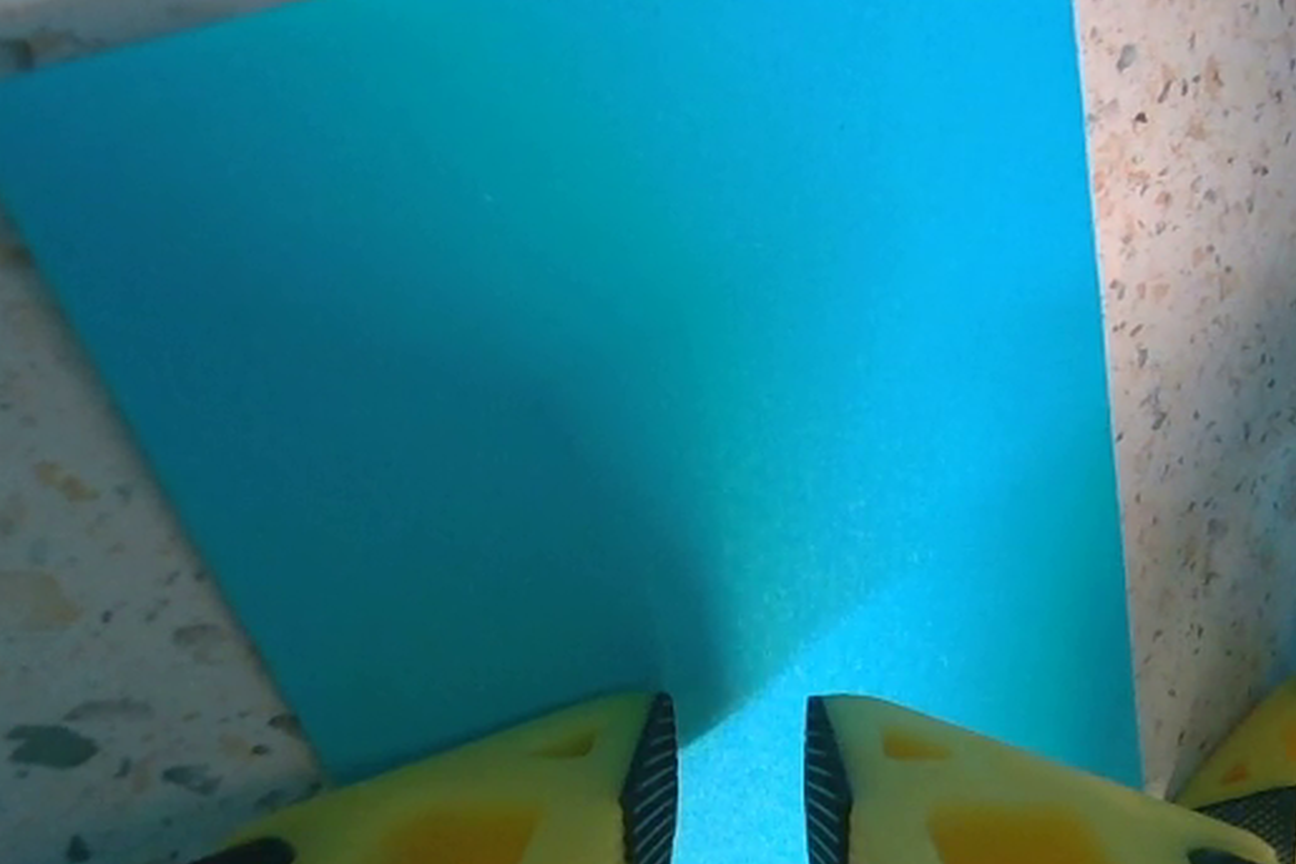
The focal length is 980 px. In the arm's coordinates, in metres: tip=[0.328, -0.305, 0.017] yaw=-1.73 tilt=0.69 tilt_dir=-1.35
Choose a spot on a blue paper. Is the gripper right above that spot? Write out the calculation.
Blue paper: at (586, 310)
Going straight down, the gripper lands at: (707, 719)
Error right in the image ≈ -0.012 m
Error up in the image ≈ 0.043 m
Image right, in the arm's axes = (cos(yaw), sin(yaw)) = (cos(-1.73), sin(-1.73)) = (-0.159, -0.987)
Image up, in the arm's axes = (-sin(yaw), cos(yaw)) = (0.987, -0.159)
Move = error right × image right + error up × image up = -0.012 × (-0.159, -0.987) + 0.043 × (0.987, -0.159) = (0.044, 0.005) m
Goal = tip + move = (0.328, -0.305) + (0.044, 0.005) = (0.372, -0.300) m
Distance to move = √(0.044² + 0.005²) = 0.044 m
Lined up (within 0.02 m)? 0.044 ≥ 0.02, so no
